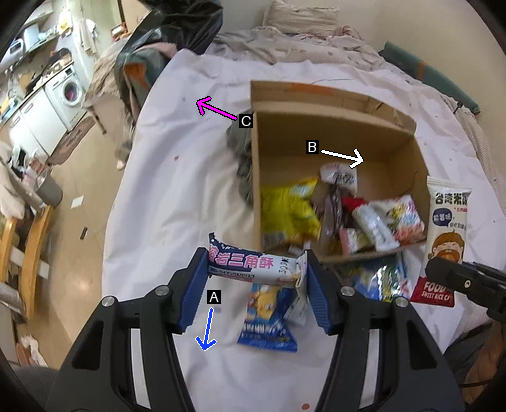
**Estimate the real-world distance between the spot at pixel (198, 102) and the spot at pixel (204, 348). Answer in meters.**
Close to 0.503 m.

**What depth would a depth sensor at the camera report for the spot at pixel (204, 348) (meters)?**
0.195 m or so.

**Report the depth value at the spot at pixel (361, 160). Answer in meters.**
Roughly 0.330 m from the viewpoint.

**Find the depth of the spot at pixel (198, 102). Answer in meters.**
About 0.428 m.

